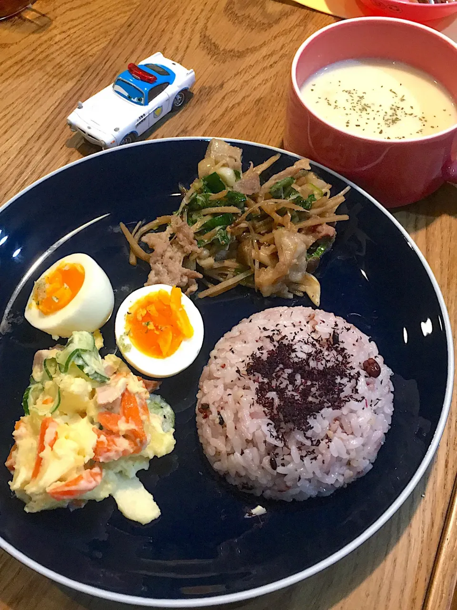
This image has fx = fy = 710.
Which is the more distant of the sliced cucumber in salad at x=83, y=357 and the pork slice at x=285, y=174?
=> The pork slice.
will need to grip the sliced cucumber in salad at x=83, y=357, how wide is it
Answer in centimetres.
=> 2.7 centimetres.
Width across the stir-fried pork and vegetables, please. Answer in centimetres.
=> 11.8 centimetres.
Which is nearer to us in this shot, the carrot piece in salad at x=44, y=442 or the boiled egg half at x=158, y=330?
=> The carrot piece in salad.
Please estimate how far the pork slice at x=285, y=174 lies from the carrot piece in salad at x=44, y=442. Answer in centimetres.
=> 18.8 centimetres.
